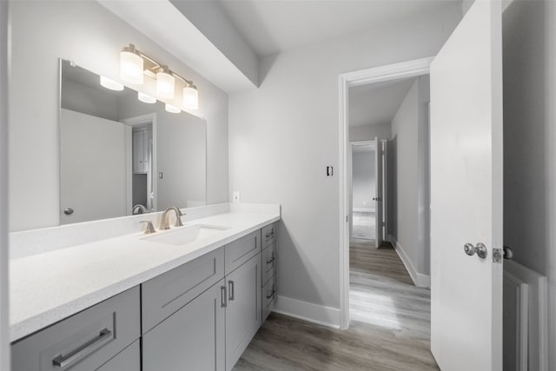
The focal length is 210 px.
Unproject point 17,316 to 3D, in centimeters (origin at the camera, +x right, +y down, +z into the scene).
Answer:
(-59, 30, 48)

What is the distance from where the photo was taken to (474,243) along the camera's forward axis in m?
0.97

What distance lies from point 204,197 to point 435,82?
193cm

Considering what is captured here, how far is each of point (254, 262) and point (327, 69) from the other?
5.54ft

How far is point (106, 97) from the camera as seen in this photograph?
3.93ft

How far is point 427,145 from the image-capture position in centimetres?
241

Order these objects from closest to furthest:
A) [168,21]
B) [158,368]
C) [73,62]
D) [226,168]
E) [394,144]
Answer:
[158,368], [73,62], [168,21], [226,168], [394,144]

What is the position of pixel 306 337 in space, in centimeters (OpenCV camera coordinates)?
(22, 117, 162)

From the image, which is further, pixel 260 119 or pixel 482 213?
pixel 260 119

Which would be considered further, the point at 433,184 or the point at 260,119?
the point at 260,119

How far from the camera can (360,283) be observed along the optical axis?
247 centimetres

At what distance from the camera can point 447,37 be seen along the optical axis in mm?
1489

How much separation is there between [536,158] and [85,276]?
1786mm

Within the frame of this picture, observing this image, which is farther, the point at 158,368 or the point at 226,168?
the point at 226,168

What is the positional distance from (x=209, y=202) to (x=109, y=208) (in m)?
0.82

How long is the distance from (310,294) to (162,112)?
1.89 meters

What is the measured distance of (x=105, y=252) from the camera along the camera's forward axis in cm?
94

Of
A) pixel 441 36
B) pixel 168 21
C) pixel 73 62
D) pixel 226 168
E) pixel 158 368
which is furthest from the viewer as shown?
pixel 226 168

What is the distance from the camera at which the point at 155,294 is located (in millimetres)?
798

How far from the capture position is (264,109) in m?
2.04

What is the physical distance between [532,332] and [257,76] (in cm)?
239

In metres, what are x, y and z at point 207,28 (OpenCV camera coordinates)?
(-0.46, -1.03, 1.38)

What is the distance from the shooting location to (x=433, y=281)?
1448 mm
